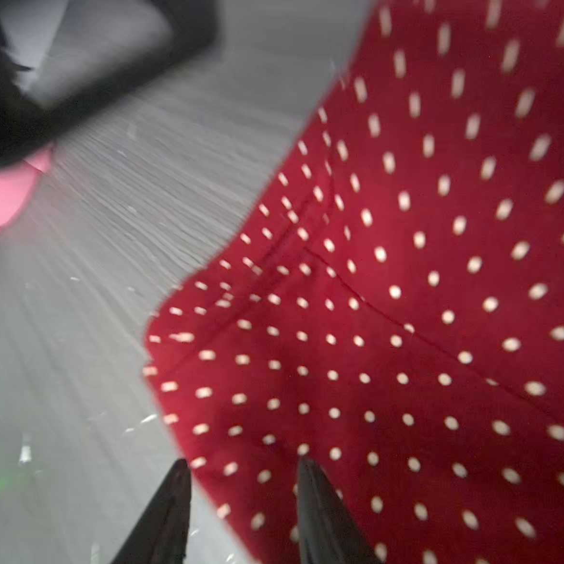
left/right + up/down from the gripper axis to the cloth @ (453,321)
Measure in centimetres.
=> 7.5 right and 2.7 up
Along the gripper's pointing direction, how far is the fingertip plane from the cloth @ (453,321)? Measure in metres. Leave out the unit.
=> 0.036
